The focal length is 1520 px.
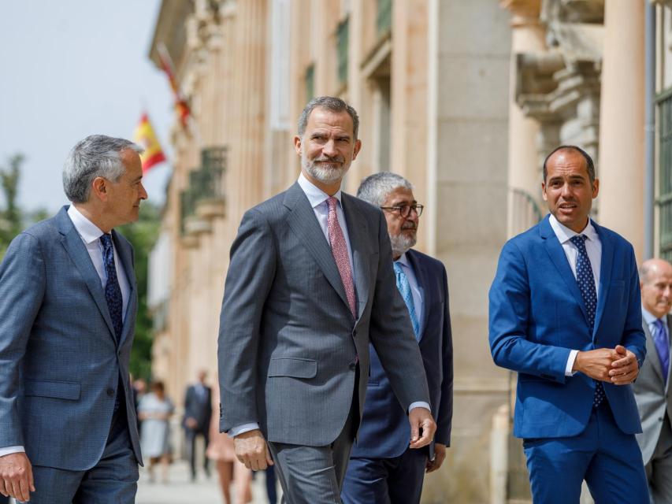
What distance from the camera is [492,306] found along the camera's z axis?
6.58 meters

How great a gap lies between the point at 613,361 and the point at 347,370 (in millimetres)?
1081

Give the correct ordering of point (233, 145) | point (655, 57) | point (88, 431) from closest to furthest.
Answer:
1. point (88, 431)
2. point (655, 57)
3. point (233, 145)

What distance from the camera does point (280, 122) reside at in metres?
29.5

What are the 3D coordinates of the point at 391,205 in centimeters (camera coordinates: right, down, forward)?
(28, -23, 757)

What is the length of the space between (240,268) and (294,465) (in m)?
0.80

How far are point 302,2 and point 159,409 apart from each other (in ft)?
26.8

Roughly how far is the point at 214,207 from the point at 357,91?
1747cm

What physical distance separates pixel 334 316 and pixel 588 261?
4.15ft

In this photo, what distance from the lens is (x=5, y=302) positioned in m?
6.02

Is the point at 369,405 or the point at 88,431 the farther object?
the point at 369,405

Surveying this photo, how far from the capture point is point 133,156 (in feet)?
21.0

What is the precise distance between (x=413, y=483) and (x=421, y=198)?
1003 centimetres

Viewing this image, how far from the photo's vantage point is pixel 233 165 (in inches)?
1443

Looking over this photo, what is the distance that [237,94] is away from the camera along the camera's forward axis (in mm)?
36719

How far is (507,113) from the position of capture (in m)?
16.6

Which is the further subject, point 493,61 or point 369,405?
point 493,61

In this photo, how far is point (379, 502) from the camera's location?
7.21m

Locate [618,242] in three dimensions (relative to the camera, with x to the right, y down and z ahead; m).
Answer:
(1.24, -0.04, 6.68)

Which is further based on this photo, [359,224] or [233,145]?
[233,145]

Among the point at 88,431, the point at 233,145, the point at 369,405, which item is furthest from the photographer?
the point at 233,145

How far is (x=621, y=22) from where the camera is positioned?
12.2 m

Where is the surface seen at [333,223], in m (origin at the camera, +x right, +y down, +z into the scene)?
(-0.01, -0.12, 6.21)
